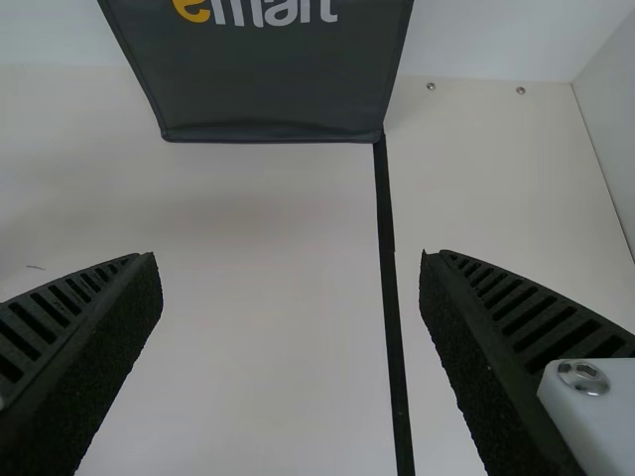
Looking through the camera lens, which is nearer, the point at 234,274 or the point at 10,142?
the point at 234,274

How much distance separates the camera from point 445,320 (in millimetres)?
95

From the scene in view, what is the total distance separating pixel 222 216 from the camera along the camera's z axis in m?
0.481

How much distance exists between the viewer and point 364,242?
475 mm

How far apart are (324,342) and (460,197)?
25.9 cm

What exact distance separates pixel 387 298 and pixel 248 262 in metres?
0.166

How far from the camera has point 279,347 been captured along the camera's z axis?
0.418 m

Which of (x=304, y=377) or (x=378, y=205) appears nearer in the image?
(x=304, y=377)

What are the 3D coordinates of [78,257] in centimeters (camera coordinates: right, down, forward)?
(-28.0, 2.3, 45.1)

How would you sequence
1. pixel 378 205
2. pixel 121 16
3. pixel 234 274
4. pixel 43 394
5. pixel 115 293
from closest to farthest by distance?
pixel 43 394, pixel 115 293, pixel 121 16, pixel 234 274, pixel 378 205

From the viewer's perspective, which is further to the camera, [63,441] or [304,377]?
[304,377]

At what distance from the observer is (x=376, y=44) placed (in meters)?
0.393

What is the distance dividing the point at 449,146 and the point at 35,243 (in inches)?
21.39

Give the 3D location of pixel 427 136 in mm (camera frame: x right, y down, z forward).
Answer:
(154, -143, 549)

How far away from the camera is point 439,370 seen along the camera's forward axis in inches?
16.34

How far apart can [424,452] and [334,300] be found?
0.176 m

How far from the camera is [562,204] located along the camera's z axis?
51.2cm

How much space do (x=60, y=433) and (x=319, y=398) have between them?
1.175ft

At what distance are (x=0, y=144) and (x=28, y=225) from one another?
14.0 centimetres

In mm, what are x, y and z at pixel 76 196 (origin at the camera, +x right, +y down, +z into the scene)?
(-303, -51, 484)

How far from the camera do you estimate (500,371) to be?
7.0 cm

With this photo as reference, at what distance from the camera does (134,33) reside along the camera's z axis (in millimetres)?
380

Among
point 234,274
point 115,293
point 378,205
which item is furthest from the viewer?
point 378,205
